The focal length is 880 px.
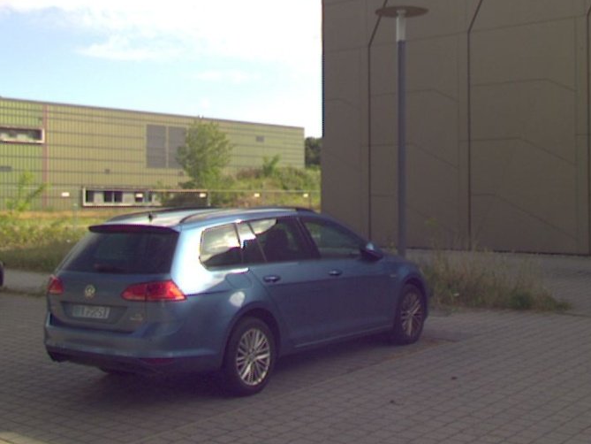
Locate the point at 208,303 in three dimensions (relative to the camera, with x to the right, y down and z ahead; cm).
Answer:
(-67, 61, 683)

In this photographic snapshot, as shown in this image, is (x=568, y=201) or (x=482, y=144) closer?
(x=568, y=201)

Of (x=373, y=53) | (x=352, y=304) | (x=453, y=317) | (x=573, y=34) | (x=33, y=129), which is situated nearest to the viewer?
(x=352, y=304)

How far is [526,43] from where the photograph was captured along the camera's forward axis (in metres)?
19.4

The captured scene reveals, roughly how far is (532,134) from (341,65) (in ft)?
17.8

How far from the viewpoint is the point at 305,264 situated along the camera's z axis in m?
7.79

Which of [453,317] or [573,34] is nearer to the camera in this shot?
[453,317]

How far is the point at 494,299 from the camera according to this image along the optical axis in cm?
1183

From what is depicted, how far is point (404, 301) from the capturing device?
29.5ft

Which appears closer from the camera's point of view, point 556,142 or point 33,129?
point 556,142

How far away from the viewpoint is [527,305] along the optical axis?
37.5 ft

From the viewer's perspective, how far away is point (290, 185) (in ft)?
260

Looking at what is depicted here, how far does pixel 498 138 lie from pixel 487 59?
176 cm

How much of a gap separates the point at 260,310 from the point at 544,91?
13.3 m

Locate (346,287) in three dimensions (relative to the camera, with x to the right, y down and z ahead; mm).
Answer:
(468, 583, 8150)

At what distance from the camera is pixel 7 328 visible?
10.8 metres

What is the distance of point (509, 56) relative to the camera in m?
19.5

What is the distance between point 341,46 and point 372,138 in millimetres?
2546

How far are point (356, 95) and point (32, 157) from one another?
61.4 metres

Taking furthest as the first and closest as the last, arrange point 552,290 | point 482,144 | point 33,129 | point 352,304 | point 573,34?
point 33,129 → point 482,144 → point 573,34 → point 552,290 → point 352,304

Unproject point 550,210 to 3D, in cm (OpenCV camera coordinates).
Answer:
(543, -26, 1904)

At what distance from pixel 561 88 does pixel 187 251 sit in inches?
549

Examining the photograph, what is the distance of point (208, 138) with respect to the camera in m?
71.6
